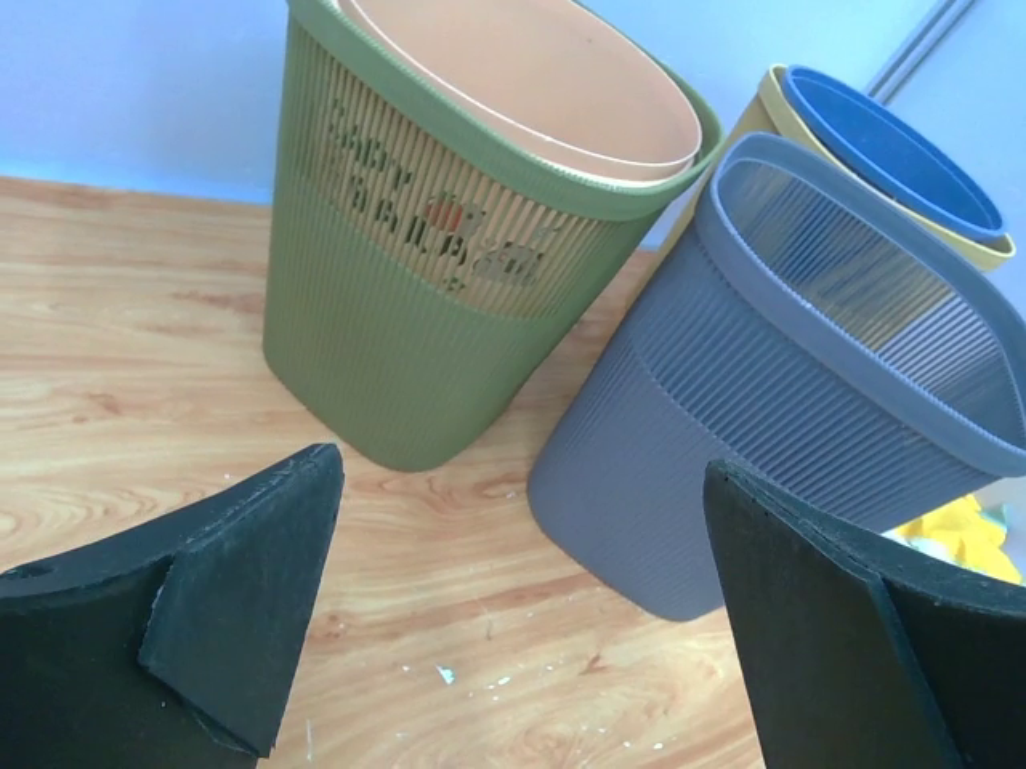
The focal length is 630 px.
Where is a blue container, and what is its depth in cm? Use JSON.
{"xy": [760, 356], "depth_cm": 33.4}
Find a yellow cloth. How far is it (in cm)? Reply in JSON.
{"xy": [959, 535], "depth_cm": 62.5}
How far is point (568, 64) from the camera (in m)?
0.467
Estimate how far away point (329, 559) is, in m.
0.438
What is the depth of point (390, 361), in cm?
41.8
